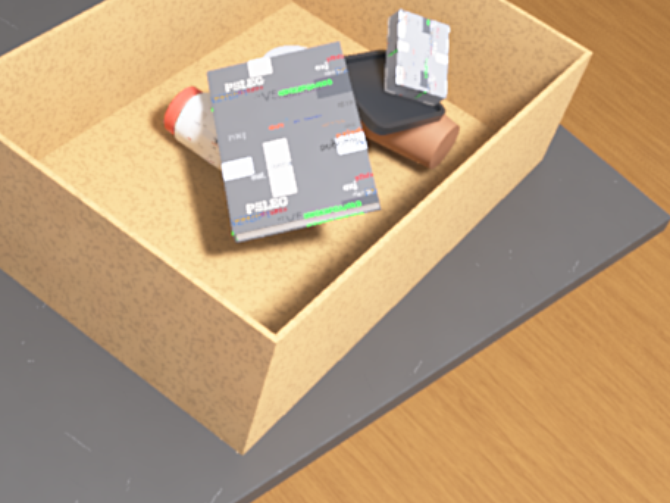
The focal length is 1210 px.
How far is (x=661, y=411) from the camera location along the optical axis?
92.22 inches

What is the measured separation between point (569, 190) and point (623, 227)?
8.0 centimetres

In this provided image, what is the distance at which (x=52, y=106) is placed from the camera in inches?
50.12

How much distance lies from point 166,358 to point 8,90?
314 mm

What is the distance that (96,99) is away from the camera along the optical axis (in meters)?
1.34

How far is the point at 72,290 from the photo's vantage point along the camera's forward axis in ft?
3.76

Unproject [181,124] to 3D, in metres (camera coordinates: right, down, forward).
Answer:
(-0.169, -0.140, 1.339)

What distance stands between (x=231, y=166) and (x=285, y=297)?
5.77 inches

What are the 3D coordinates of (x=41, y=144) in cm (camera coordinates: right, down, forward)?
(-31.3, -11.4, 129.9)

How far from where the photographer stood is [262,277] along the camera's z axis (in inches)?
50.06

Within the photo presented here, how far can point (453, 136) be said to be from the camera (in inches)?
55.69

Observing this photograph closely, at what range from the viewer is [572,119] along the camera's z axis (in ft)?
9.52

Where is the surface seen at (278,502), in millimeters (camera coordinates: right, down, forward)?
(-94, 417, 2016)

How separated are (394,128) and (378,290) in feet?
0.70

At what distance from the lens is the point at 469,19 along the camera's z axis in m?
1.46

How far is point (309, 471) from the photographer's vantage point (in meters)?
2.07

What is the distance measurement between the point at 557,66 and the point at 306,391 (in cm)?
51.2
